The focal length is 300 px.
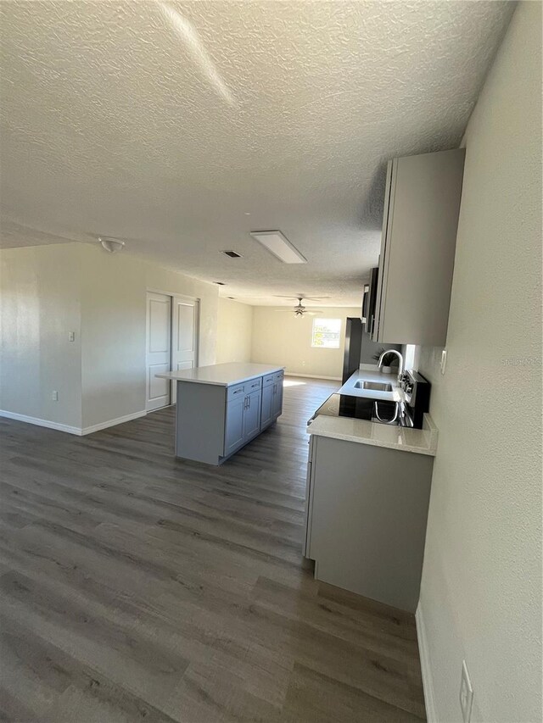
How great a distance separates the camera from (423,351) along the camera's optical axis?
7.54 feet

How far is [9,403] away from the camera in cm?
436

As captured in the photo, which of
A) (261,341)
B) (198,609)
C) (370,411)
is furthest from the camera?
(261,341)

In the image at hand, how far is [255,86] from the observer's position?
1.17 metres

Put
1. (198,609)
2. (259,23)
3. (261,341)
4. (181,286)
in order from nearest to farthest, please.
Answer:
(259,23)
(198,609)
(181,286)
(261,341)

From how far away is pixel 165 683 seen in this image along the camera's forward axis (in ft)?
3.91

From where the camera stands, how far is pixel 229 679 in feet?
4.00

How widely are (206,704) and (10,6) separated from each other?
2.50 metres

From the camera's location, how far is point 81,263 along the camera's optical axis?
364 centimetres

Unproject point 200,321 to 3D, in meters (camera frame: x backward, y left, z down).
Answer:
(-6.07, 1.45, -0.82)

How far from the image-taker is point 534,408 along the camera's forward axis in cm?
61

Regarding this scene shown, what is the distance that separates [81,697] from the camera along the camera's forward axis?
1136mm

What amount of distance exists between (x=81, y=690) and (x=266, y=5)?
2470 millimetres

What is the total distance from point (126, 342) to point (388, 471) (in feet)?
13.2

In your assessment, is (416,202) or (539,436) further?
(416,202)

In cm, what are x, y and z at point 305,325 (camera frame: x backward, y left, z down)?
(-975, -110, -117)

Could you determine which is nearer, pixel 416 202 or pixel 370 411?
pixel 416 202

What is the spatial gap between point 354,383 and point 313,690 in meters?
2.49

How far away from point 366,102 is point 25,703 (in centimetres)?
271

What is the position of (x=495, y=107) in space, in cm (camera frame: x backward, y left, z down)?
(-98, -74, -84)

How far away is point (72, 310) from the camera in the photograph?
147 inches

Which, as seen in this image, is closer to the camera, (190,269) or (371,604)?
(371,604)

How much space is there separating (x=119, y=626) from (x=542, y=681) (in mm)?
1667
